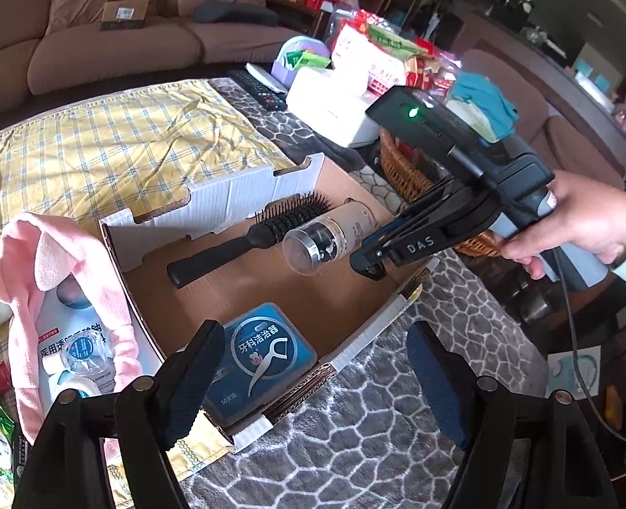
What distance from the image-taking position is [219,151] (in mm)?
355

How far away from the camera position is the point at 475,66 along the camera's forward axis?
3.929 ft

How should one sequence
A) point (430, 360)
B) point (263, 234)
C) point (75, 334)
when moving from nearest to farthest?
point (430, 360), point (75, 334), point (263, 234)

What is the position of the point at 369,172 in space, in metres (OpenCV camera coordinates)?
(0.093, -0.135, 0.460)

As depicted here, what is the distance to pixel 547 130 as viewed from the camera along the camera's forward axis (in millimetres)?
1070

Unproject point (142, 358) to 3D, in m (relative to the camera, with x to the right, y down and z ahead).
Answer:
(-0.125, 0.077, 0.178)

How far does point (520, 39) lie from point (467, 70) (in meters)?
0.514

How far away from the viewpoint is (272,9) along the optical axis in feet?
3.692

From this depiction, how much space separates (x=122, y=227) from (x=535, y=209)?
0.987 feet

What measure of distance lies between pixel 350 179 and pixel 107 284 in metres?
0.262

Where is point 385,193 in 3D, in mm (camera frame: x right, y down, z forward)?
(112, -93, 433)

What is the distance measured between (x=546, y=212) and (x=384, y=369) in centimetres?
19.4

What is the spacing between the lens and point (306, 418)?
0.659 ft

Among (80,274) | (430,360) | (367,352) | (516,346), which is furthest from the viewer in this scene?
(516,346)

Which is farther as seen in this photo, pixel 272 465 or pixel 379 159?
pixel 379 159

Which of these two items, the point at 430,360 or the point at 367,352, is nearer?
the point at 430,360

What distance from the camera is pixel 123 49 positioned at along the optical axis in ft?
1.928

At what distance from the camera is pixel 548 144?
1.087m

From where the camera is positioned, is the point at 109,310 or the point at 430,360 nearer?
the point at 430,360

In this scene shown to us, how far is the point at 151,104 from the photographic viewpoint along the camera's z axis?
0.374 meters

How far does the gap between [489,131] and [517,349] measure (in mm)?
1148

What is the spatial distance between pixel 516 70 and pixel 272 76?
58.57 inches

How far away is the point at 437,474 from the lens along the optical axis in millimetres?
193
